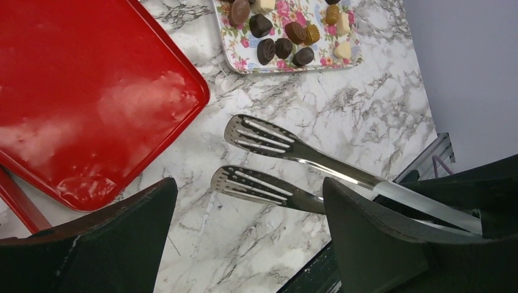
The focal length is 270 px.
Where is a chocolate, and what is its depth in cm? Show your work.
Position in the image: (261, 25)
Edge pixels: (251, 17), (267, 34)
Size in pixels = √((267 − 251)² + (34 − 17)²) = 23 px
Physical size ≈ 3.0 cm
Depth = focal length × physical size ÷ size in pixels = 270 × 3.0 ÷ 23 = 35.2 cm
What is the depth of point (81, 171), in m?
0.238
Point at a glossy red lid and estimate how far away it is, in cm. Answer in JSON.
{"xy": [105, 93], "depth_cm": 25.3}
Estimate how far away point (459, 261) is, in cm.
4.9
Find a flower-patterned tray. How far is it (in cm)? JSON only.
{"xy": [305, 11], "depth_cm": 43.0}
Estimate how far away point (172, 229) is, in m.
0.285
